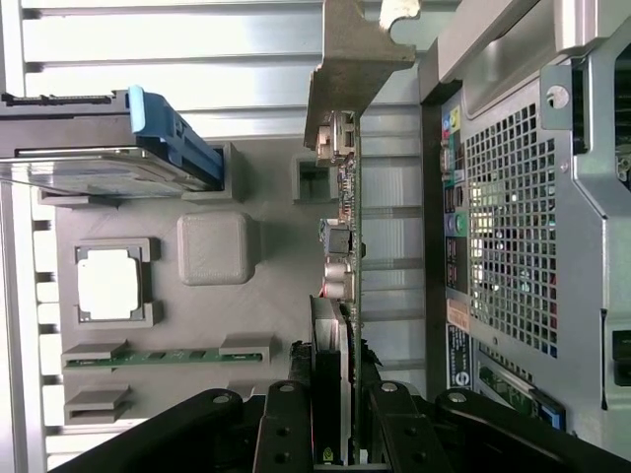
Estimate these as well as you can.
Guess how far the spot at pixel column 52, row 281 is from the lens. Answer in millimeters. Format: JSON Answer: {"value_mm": 298}
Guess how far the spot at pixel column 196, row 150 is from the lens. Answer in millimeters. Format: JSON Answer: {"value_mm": 198}
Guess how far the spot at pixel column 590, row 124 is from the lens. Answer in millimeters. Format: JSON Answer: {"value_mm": 147}
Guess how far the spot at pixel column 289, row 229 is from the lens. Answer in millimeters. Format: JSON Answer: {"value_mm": 294}
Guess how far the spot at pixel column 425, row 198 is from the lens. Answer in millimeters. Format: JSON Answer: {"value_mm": 282}
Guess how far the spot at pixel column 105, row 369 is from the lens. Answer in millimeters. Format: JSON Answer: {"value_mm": 265}
